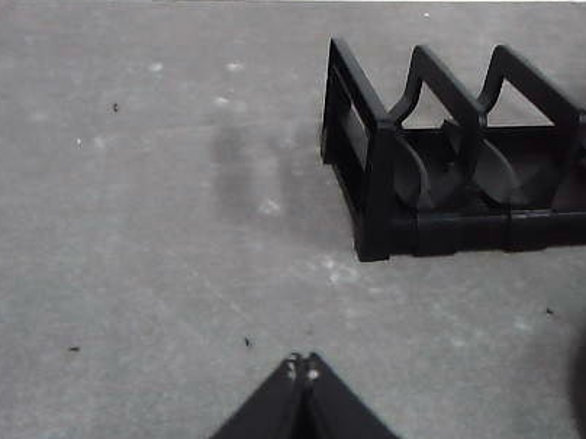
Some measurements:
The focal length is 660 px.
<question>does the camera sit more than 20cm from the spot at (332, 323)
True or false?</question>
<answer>True.</answer>
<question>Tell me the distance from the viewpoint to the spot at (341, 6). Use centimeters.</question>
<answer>Approximately 70.7cm.</answer>
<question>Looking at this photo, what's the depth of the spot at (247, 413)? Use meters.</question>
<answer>Approximately 0.101m.</answer>
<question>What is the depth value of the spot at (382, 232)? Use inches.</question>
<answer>Approximately 13.1in.</answer>
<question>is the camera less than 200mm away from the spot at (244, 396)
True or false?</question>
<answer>False.</answer>
